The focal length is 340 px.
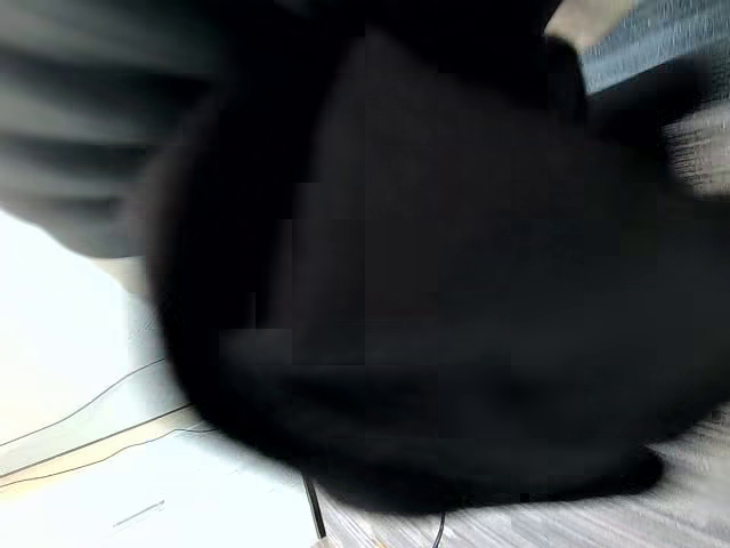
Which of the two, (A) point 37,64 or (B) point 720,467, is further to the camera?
(B) point 720,467

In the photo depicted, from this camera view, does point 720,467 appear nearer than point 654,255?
No

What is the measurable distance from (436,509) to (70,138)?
0.096 meters

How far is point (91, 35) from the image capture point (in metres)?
0.053

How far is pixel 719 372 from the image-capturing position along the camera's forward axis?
54mm

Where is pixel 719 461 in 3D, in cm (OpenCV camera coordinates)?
(15.2, 7.3, 14.0)

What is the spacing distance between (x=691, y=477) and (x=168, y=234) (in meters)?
0.224

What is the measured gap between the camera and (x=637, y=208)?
52mm

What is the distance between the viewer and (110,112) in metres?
0.061

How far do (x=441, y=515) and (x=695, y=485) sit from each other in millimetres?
158

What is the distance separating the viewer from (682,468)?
15.0cm

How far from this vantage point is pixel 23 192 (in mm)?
69

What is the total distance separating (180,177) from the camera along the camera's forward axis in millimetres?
63

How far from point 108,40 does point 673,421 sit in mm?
107

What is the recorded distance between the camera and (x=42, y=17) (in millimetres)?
60

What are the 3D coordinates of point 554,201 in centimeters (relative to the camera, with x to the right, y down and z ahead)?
(3.2, -1.4, 5.5)

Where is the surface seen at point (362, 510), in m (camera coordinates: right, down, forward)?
(0.001, 0.043, 0.067)

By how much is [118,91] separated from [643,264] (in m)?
0.091

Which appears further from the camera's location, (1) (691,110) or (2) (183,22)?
(1) (691,110)

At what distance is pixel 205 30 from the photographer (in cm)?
5.8
